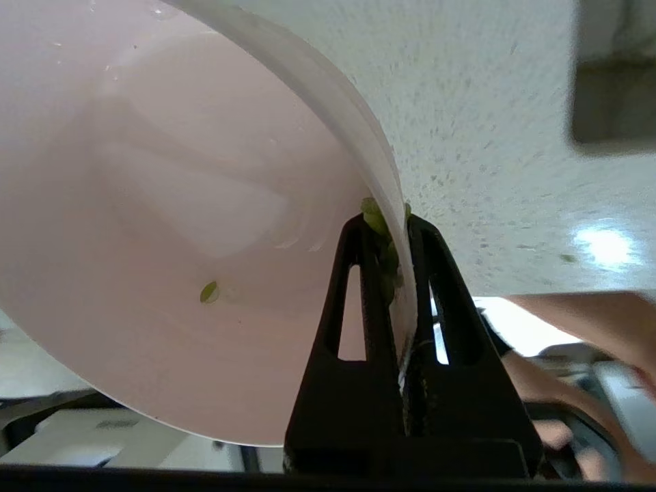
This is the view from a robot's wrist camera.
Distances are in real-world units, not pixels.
The vector from pixel (573, 157) to pixel (478, 84) has a length of 75 mm.
From where the picture was taken, pixel (534, 293) is about 309 mm away.
Looking through the camera, pixel (573, 157) is about 265 mm away.
The estimated depth of pixel (484, 102) from the camera is 262 mm.
The distance between the lens and pixel (557, 213) is 281 mm.
The distance from the camera to pixel (374, 80) is 268 mm.
